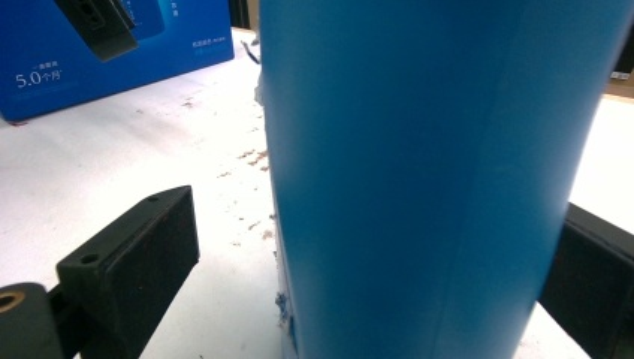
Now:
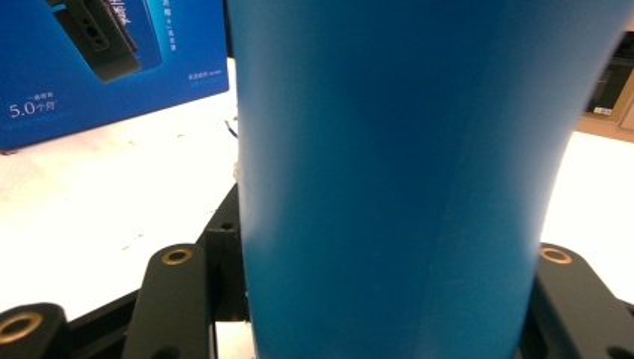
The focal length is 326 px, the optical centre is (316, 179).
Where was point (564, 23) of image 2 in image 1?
out of view
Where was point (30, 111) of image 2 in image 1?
[36, 81]
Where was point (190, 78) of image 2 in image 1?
[194, 45]
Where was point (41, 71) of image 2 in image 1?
[43, 38]
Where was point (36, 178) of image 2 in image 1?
[48, 147]
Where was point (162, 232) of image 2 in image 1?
hidden
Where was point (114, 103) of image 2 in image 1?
[119, 73]
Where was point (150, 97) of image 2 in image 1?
[155, 66]
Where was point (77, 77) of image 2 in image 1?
[80, 45]
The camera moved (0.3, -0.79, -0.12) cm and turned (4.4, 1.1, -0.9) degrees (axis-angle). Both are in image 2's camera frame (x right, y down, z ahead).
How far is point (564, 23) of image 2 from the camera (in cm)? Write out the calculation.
In image 1: out of view, so can't triangulate
Depth by eye ≈ 3.7 cm
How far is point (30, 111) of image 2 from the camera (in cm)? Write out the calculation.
In image 1: (36, 81)
Lens distortion: small
Corrected for the turn = (36, 81) rotated by (-4.4, -1.1, 0.9) degrees = (32, 102)
Shift in y = 102 − 111 = -9 px, too small to triangulate
Depth by eye ≈ 27.7 cm
